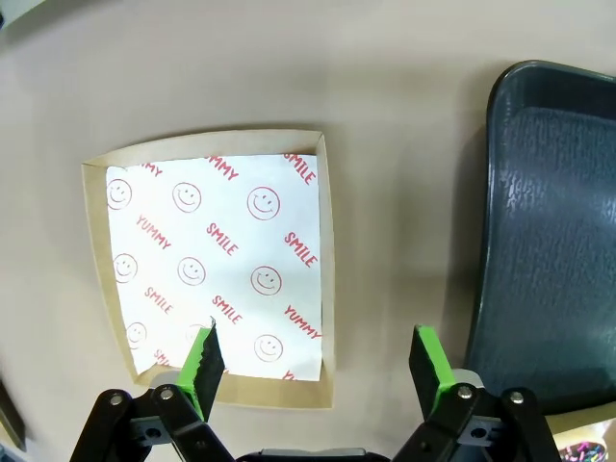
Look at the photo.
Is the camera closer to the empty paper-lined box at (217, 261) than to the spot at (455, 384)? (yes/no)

no

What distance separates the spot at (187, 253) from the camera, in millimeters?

191 mm

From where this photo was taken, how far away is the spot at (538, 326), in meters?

0.171 m

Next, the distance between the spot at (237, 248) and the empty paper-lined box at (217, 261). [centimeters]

1.5 cm

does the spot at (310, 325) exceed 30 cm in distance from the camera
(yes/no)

no

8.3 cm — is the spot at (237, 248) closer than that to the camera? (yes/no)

no

